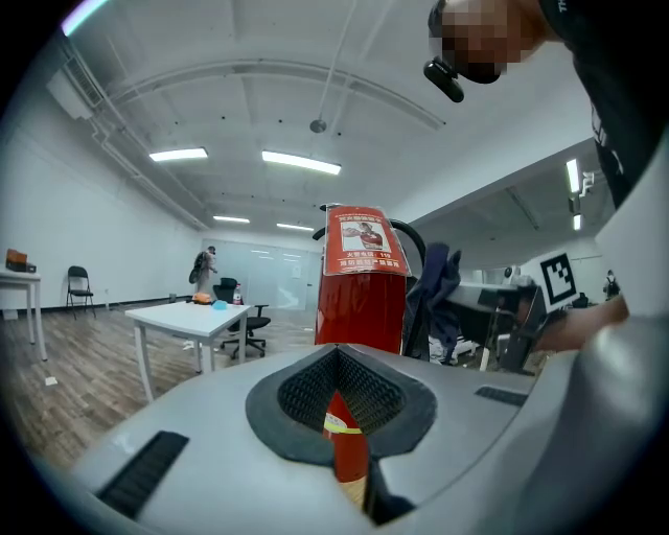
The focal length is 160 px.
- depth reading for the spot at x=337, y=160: 3.05 m
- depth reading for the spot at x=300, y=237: 6.18 m
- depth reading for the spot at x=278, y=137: 2.43 m
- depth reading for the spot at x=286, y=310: 5.36 m
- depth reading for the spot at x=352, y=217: 0.22 m
